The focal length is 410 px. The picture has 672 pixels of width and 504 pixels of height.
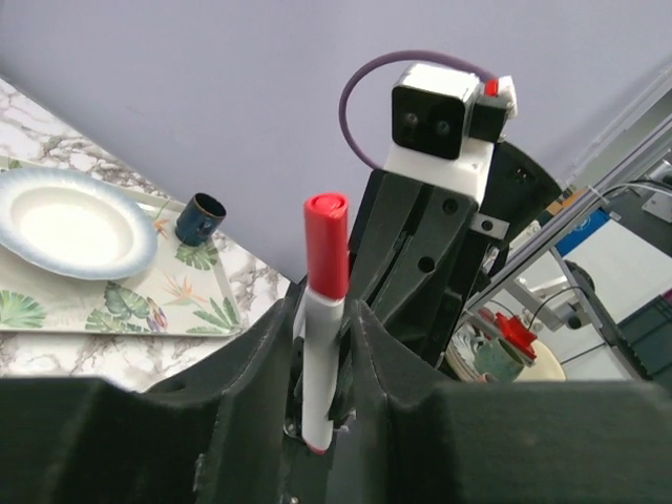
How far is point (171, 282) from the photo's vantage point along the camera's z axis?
63.5 centimetres

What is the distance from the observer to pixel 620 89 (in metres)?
0.76

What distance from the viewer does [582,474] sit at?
0.098ft

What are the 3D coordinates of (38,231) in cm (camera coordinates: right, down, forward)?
(-38.8, -3.3, 52.6)

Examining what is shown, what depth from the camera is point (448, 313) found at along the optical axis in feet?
0.72

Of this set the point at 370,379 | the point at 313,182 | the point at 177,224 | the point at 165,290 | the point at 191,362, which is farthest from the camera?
the point at 313,182

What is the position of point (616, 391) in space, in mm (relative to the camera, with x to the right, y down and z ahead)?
(23, 11, 34)

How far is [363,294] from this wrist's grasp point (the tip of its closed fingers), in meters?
0.04

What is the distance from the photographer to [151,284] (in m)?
0.61

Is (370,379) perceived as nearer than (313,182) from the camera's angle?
Yes

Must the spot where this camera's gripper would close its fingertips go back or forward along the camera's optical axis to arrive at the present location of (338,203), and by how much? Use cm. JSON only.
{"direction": "back", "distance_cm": 4.3}

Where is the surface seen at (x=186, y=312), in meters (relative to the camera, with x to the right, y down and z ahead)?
(-0.228, 0.083, 0.613)

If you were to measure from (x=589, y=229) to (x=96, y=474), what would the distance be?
3.87 m

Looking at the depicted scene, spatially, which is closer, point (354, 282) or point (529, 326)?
point (354, 282)

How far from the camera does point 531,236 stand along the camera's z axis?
2.668 feet

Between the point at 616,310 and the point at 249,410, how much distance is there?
10.776 feet

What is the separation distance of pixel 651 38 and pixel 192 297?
897 millimetres

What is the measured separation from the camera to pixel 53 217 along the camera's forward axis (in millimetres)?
556

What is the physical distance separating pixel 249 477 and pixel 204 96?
81.4 centimetres

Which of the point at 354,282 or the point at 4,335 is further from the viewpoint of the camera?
the point at 4,335

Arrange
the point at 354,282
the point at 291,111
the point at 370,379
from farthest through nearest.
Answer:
the point at 291,111 → the point at 354,282 → the point at 370,379

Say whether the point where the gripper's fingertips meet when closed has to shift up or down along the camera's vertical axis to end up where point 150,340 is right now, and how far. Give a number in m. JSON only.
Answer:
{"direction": "down", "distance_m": 0.093}

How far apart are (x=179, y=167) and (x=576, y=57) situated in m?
0.78

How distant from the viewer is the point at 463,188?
22.3 centimetres

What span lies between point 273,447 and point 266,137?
0.76m

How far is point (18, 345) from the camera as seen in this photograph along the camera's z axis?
1.428ft

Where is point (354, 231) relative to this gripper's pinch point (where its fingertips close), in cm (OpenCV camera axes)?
(1.5, -3.3, 8.3)
